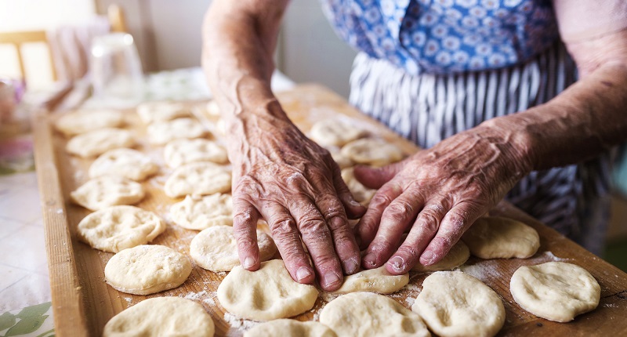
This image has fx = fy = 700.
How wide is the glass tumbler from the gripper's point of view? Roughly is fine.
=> 79 millimetres.
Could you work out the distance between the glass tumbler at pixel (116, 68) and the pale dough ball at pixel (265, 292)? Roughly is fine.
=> 653 millimetres.
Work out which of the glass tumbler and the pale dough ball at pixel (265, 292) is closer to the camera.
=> The pale dough ball.
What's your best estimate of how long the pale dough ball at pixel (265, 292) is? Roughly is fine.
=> 75 millimetres.
